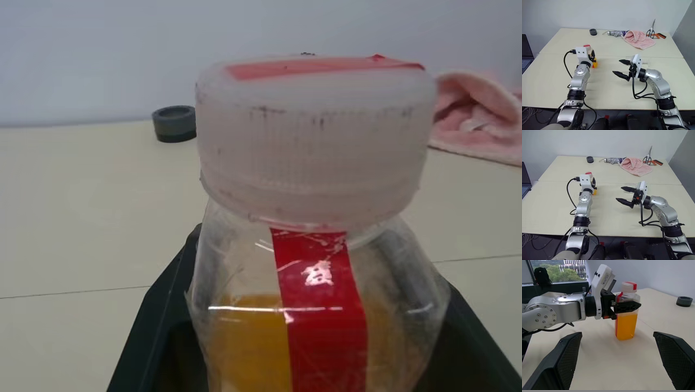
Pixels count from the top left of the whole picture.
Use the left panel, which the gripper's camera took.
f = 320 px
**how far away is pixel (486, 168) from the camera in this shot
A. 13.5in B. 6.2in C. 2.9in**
A

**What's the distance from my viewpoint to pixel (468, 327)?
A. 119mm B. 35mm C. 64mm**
C

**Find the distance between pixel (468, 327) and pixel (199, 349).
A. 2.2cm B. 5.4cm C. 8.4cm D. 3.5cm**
B

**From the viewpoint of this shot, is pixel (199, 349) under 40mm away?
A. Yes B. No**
B

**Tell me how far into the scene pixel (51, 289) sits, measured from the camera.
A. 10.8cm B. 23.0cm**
B

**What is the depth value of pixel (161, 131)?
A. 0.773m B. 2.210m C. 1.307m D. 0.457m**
D

